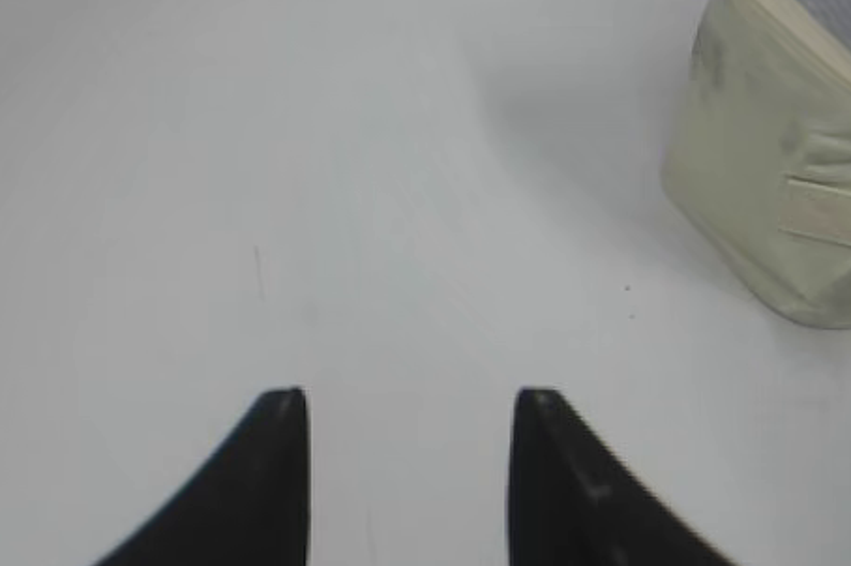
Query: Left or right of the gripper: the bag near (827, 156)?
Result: right
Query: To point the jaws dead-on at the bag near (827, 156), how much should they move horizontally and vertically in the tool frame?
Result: right: 6.9 inches, down: 1.7 inches
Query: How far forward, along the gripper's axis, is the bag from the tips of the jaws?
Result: around 10.3 inches
